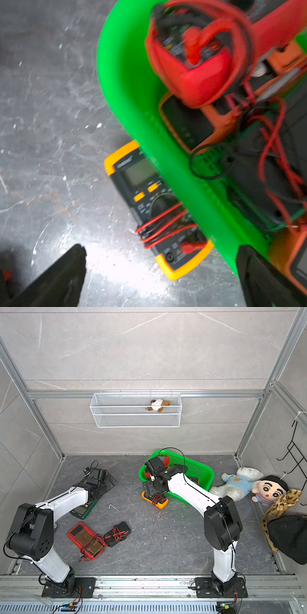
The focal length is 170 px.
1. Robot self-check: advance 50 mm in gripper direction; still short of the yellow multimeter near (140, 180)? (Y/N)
Y
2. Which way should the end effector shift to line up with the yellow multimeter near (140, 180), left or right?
Left
